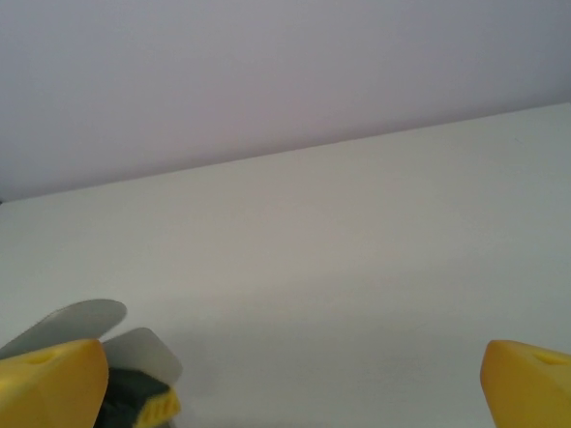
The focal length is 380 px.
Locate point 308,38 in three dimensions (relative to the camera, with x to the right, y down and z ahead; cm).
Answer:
(3.4, -26.2, 55.9)

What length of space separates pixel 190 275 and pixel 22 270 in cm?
31.8

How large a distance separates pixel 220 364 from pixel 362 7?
1.617 feet

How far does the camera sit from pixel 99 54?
2.011ft

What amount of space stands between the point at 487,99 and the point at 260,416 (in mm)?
563

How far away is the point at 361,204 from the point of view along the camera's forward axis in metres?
0.505

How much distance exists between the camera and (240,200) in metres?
0.589

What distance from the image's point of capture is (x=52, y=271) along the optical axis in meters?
0.586

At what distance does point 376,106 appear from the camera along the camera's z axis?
2.049ft

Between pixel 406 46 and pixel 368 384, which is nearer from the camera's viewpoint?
pixel 368 384

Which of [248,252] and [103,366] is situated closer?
[103,366]

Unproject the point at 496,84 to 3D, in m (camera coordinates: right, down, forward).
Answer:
(0.328, -0.201, 0.573)

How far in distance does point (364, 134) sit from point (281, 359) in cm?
43.4

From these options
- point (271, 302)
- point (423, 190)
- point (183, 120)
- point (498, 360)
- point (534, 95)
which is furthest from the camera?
point (183, 120)

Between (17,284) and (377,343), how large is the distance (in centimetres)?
54.8

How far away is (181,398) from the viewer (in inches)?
14.39

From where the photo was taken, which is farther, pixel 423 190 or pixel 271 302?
pixel 423 190

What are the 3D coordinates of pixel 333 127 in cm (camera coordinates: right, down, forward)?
(8.4, -15.3, 66.1)

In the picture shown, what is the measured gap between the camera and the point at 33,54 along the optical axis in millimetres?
624

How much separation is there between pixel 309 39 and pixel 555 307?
0.463 meters

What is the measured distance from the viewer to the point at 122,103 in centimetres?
67.3

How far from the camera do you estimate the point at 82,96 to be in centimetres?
67.1

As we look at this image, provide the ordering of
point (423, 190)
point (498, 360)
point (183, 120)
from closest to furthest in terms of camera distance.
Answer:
point (498, 360)
point (423, 190)
point (183, 120)
